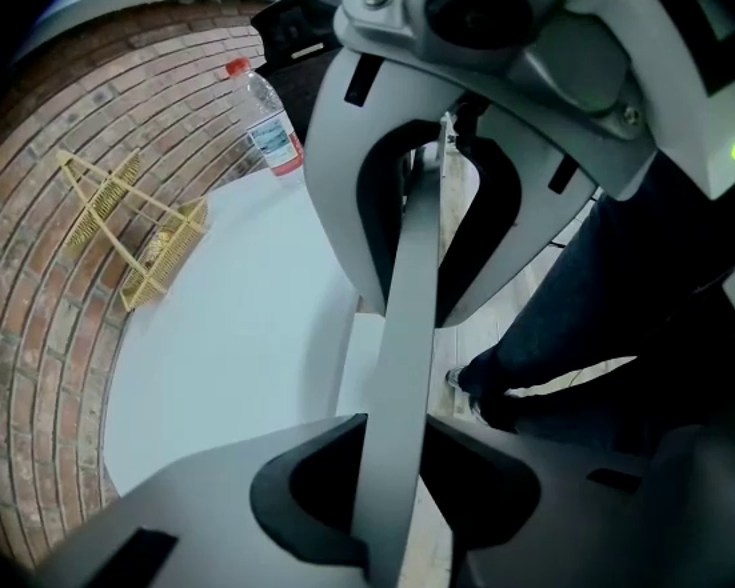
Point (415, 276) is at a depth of 0.09 m.
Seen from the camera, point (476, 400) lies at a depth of 0.63 m.
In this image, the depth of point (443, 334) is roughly 0.85 m.
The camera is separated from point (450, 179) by 1.50 m.
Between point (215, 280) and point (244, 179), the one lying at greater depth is point (244, 179).
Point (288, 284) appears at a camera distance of 0.22 m.
